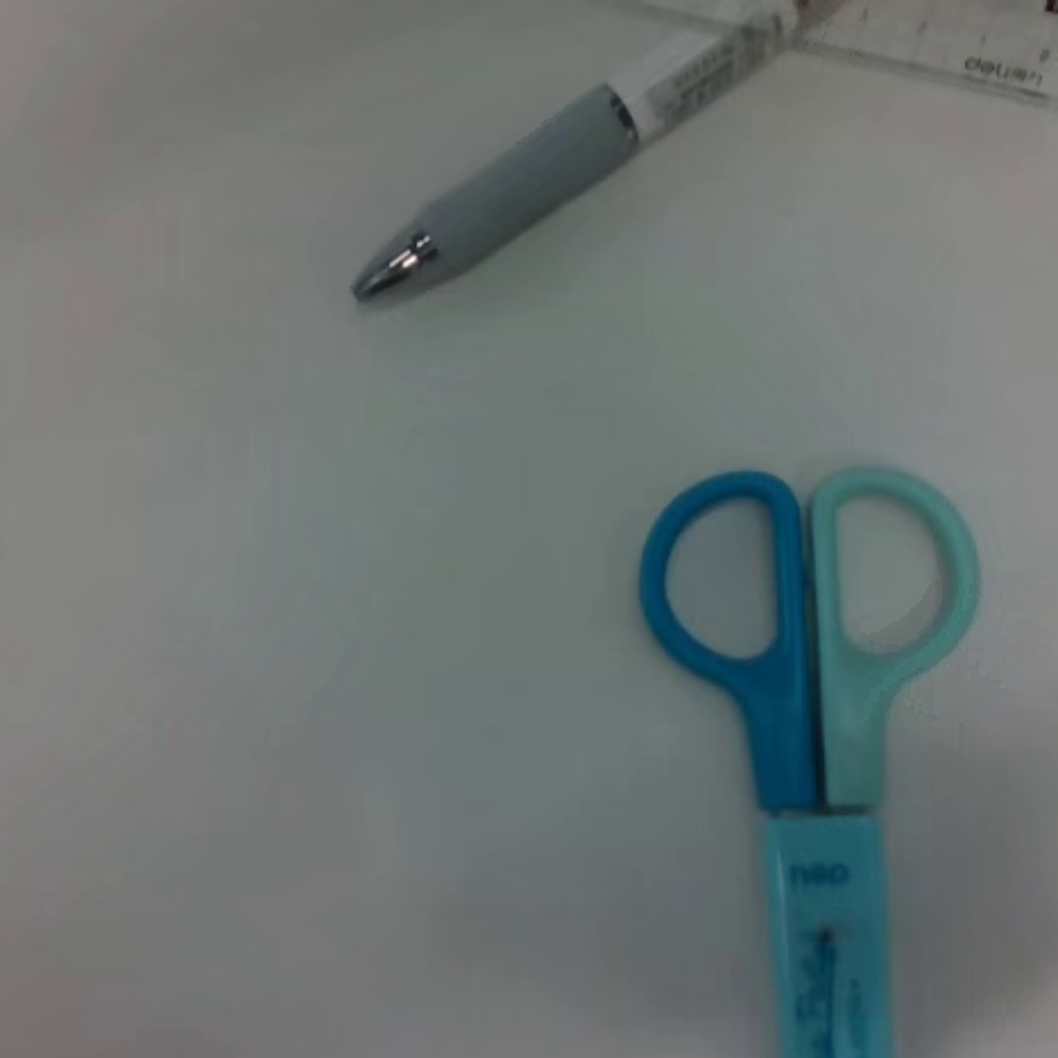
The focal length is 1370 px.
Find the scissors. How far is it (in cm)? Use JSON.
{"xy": [814, 696], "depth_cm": 21.5}
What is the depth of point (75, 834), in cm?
22.4
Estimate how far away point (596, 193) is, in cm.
23.7
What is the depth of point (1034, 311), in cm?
22.4
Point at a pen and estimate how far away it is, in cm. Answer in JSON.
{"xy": [698, 66], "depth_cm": 23.1}
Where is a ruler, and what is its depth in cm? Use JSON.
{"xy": [1011, 46], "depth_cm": 23.4}
